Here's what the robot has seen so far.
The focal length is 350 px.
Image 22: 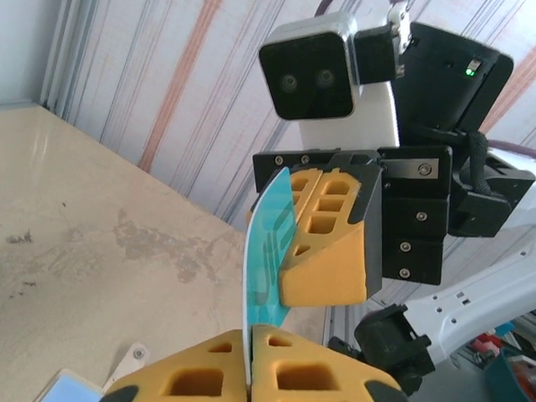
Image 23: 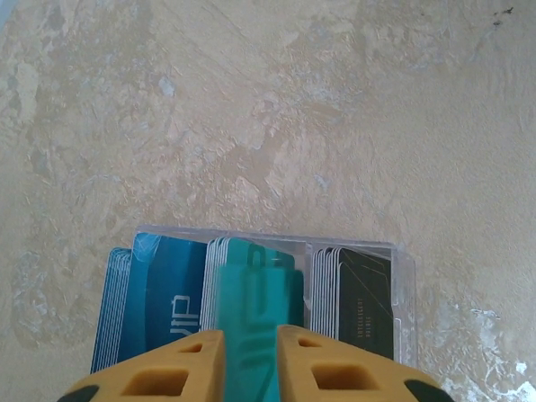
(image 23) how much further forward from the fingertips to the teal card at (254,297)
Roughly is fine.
3 centimetres
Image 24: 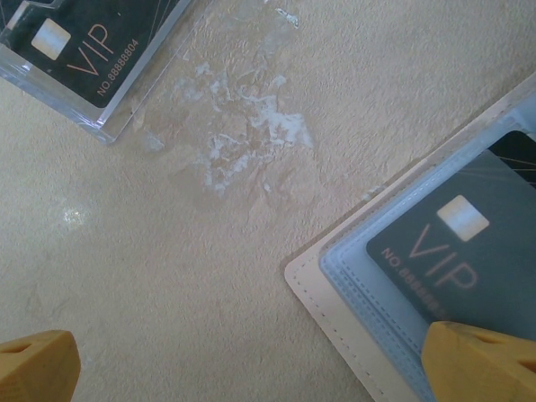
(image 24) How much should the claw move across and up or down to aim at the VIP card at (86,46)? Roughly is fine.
left: 6 centimetres, then up: 7 centimetres
